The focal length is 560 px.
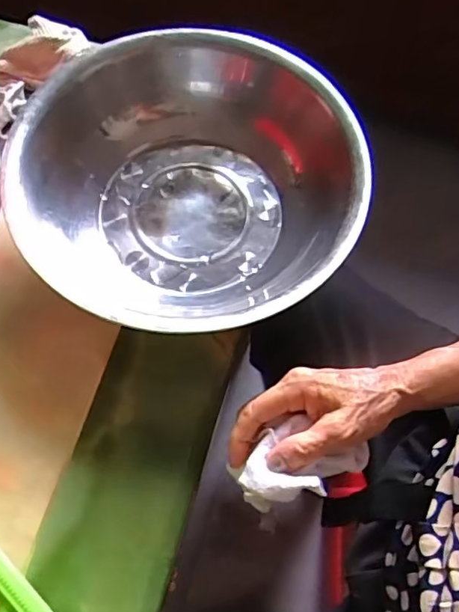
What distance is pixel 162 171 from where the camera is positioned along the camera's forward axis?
521 millimetres

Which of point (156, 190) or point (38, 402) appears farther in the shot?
point (156, 190)

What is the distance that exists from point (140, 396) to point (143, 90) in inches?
10.64

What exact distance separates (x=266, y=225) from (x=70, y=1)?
1.060m

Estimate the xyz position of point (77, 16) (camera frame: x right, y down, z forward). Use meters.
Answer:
(-0.355, -0.676, 1.330)

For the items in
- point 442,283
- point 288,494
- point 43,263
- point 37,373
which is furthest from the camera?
point 442,283

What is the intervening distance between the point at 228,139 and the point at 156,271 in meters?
0.142

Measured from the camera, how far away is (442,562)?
36.3cm

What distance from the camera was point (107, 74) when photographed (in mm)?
490

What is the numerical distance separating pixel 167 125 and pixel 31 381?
0.838 feet

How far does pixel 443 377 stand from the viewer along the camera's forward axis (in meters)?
0.399

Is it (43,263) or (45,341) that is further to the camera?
(45,341)

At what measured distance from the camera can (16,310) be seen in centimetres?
47.2

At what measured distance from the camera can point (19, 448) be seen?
42.5cm

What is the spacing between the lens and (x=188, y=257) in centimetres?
49.0

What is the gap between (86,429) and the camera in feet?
1.411

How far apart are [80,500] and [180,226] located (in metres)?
0.242

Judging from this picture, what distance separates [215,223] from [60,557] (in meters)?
0.295

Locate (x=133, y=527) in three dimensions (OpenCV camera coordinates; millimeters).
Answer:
(-70, 161, 402)

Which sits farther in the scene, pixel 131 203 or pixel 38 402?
pixel 131 203

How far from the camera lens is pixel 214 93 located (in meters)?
0.505

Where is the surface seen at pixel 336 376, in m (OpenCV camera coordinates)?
(0.075, 0.049, 0.387)

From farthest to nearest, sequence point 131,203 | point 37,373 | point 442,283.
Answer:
point 442,283 > point 131,203 > point 37,373
